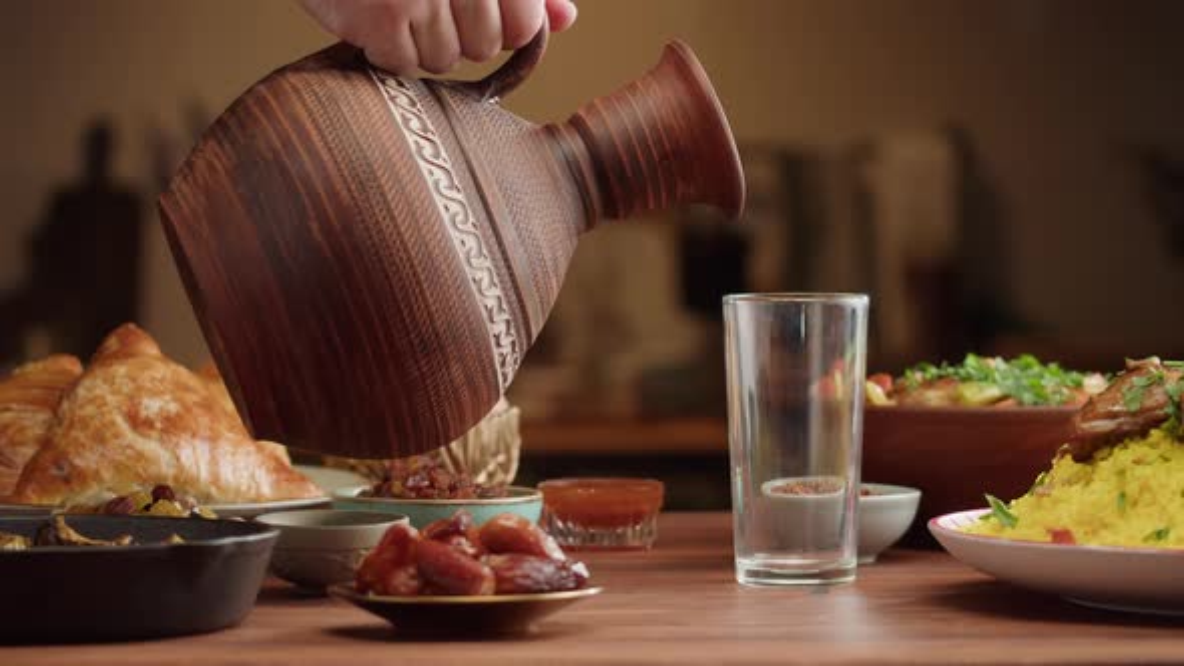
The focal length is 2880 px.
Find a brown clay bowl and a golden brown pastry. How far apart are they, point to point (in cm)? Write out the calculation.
Brown clay bowl: pixel (960, 454), depth ≈ 160.9 cm
Golden brown pastry: pixel (151, 436), depth ≈ 158.0 cm
Offset across the image ≈ 44.8 cm
Depth offset = 160.9 - 158.0 = 2.9 cm
Distance = sqrt(offset across the image^2 + depth offset^2) = sqrt(44.8^2 + 2.9^2) = 44.9 cm
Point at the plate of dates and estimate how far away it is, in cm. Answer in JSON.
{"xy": [466, 576], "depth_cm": 125.2}
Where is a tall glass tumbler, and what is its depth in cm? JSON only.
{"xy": [795, 434], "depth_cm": 142.9}
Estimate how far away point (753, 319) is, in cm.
143.8
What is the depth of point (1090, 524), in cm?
136.8
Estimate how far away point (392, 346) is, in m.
1.267
